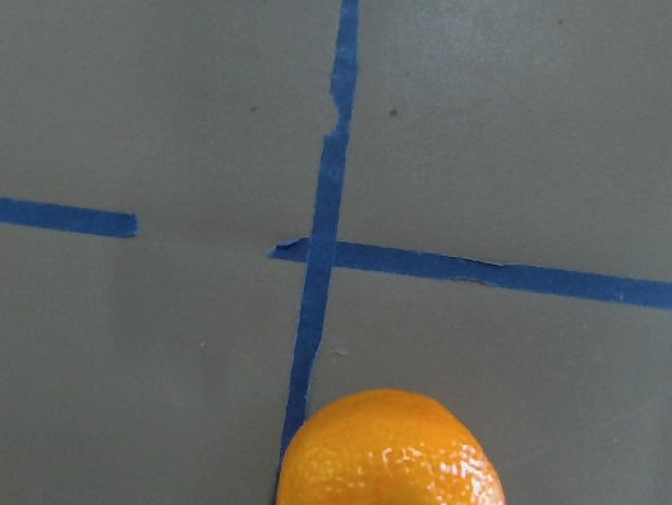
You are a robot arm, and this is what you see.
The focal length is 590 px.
How far back from the lens is pixel <311, 388>? A rough figure will do. Answer in a sentence. It's 22 cm away.
please estimate depth for pixel <151, 119>
A rough figure will do. Tell me briefly. Approximately 23 cm.
How far away from the viewer does pixel <493, 192> sit? A rough figure will do. Tell me briefly. Roughly 23 cm from the viewpoint.
So how far away from us is pixel <182, 287> in this picture? A rough figure will do. Tell me briefly. Looks like 23 cm.
How far does the camera sit from pixel <521, 134>? A rough figure will do. Tell me briefly. 23 cm from the camera.
